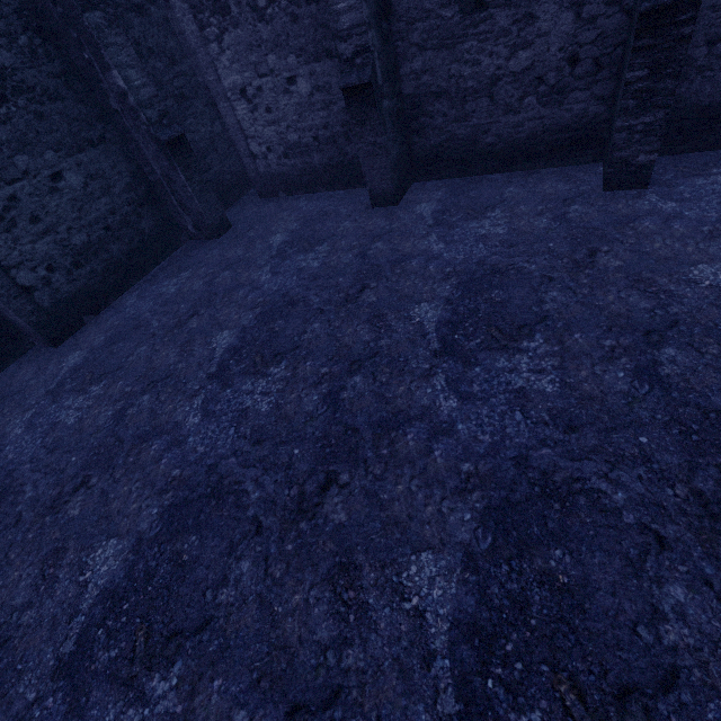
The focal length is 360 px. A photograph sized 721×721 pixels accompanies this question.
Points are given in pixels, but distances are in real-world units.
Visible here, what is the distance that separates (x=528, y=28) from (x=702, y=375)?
6.00 metres

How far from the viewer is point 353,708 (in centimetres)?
246

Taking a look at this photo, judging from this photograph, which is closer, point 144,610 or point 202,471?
point 144,610

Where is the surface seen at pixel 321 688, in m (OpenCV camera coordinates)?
(-0.28, 2.34, 2.57)

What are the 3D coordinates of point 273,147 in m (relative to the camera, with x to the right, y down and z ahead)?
(-2.20, -5.39, 9.10)

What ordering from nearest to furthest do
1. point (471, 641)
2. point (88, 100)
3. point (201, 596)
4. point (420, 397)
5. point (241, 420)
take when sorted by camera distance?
point (471, 641) → point (201, 596) → point (420, 397) → point (241, 420) → point (88, 100)

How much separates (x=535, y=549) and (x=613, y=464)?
3.36ft

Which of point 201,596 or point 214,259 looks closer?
point 201,596

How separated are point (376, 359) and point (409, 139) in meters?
5.67

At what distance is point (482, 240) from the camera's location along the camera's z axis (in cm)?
596

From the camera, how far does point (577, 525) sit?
112 inches

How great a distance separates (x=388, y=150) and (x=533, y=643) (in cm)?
760

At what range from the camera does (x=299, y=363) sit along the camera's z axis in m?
5.06

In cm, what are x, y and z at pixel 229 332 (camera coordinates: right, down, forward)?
(-220, -46, 605)

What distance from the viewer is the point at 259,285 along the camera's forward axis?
691 centimetres

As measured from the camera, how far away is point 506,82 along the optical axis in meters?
6.40

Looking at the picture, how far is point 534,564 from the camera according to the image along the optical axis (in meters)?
2.74

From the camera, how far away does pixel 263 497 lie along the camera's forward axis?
3.75 meters

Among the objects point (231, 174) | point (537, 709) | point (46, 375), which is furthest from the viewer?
point (231, 174)

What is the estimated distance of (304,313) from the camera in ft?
19.2

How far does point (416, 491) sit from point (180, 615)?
234cm

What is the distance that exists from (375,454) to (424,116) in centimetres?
698

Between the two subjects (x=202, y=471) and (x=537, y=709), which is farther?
(x=202, y=471)
